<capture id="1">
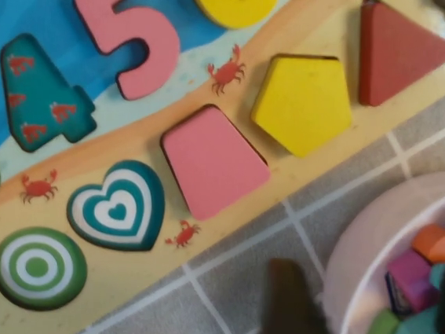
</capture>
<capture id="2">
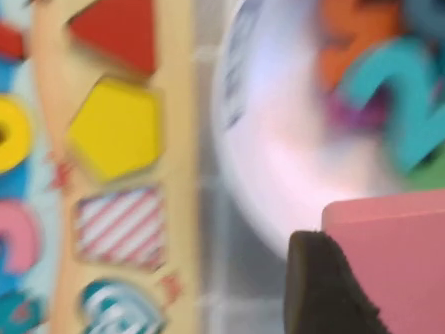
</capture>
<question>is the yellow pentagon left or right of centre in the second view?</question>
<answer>Left</answer>
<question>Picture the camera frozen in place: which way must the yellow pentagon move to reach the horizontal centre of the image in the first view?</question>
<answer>Left</answer>
